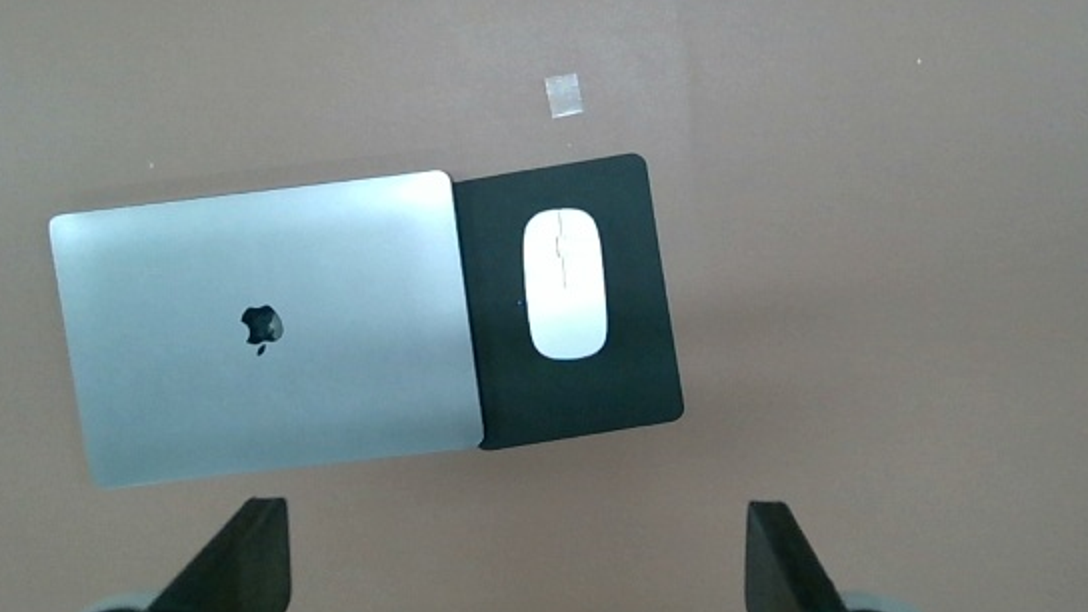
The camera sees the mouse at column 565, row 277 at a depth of 0.58 m.
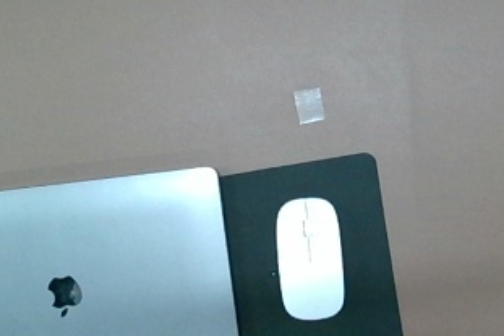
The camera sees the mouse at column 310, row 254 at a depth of 0.58 m.
